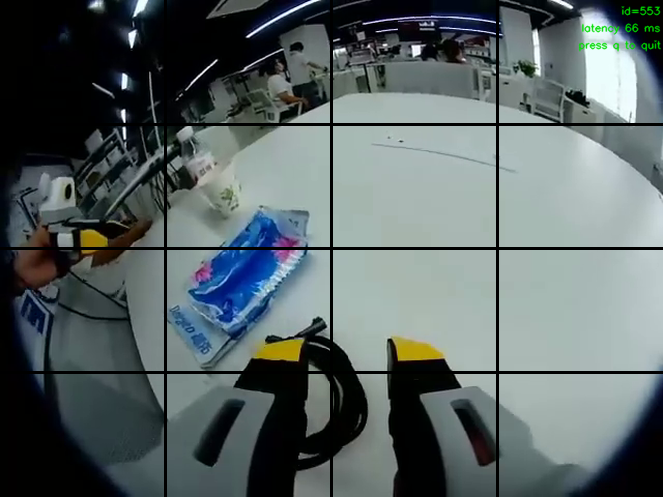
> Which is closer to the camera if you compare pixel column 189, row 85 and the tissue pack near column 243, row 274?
The tissue pack near column 243, row 274.
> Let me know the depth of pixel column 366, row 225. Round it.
26 cm.
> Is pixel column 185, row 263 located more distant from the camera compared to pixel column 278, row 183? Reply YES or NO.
NO.
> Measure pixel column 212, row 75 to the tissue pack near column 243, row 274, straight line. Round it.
597 cm.
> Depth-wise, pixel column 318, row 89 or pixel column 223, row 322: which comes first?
Pixel column 223, row 322.
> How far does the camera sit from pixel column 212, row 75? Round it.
342 cm.
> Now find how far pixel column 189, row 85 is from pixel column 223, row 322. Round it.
606 cm.
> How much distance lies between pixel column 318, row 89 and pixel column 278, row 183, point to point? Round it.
352 cm.
